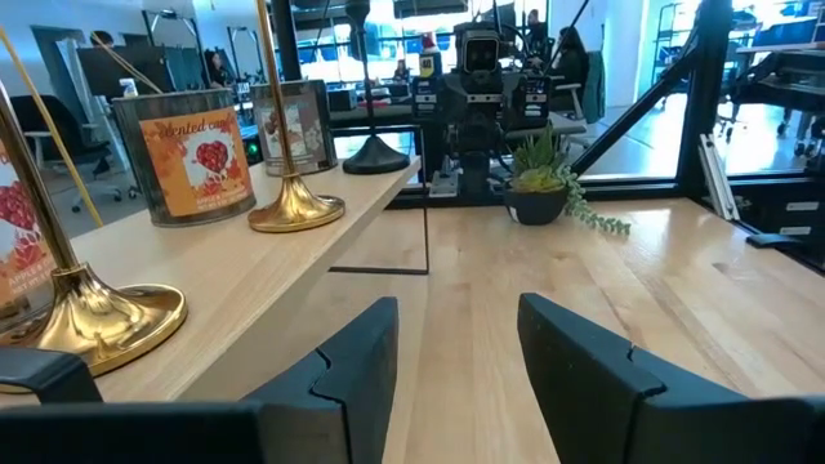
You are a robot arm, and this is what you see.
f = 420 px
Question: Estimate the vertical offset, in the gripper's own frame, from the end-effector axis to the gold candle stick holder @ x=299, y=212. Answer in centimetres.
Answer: 2.2 down

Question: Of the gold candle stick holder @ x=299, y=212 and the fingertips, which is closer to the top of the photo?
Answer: The gold candle stick holder @ x=299, y=212

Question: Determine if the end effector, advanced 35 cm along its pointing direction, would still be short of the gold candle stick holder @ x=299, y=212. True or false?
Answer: False

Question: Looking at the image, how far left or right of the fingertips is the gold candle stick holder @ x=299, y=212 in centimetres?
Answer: 8.6 left

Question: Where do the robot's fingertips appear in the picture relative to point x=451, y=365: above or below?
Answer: Above

